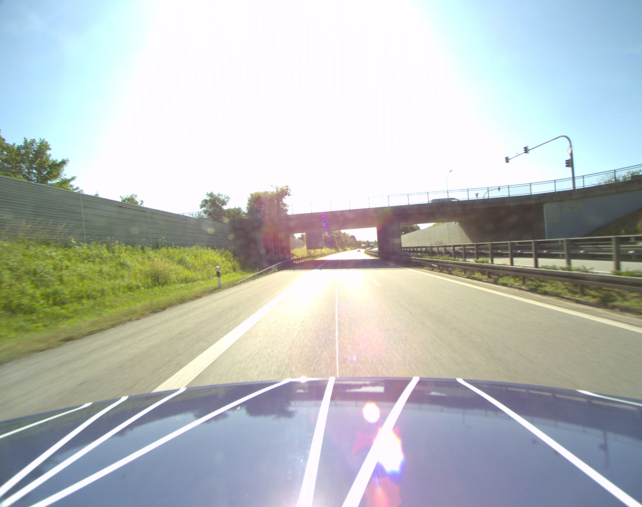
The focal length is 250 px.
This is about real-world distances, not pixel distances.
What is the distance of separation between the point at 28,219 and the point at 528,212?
3947 cm

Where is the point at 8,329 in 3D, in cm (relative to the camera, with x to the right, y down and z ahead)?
(-758, 184, 641)

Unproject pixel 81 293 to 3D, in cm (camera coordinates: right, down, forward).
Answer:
(-823, 140, 898)

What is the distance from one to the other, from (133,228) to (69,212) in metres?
3.40

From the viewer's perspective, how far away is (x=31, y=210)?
34.6 feet

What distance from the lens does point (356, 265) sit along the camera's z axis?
24885 millimetres

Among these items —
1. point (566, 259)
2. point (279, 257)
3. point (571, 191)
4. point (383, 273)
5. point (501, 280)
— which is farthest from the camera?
point (279, 257)

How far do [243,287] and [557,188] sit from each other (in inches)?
1251

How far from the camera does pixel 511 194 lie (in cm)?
2550

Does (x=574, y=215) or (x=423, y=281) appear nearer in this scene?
(x=423, y=281)

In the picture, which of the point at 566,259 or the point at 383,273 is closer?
the point at 566,259

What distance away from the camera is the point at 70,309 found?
8101 mm

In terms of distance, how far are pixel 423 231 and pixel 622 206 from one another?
160 ft

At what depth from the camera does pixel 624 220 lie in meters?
20.7

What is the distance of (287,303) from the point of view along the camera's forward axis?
805 centimetres

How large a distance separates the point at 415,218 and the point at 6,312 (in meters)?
32.9

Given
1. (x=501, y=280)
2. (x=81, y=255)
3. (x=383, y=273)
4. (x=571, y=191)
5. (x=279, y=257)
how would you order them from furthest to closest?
(x=279, y=257), (x=571, y=191), (x=383, y=273), (x=81, y=255), (x=501, y=280)

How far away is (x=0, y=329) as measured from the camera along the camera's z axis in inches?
254

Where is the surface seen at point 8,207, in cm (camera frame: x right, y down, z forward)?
(-1165, -173, 986)

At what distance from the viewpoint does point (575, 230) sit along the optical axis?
24.1 meters

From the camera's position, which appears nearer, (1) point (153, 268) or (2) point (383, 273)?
(1) point (153, 268)

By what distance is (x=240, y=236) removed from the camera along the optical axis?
30226 millimetres

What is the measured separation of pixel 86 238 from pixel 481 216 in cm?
4434
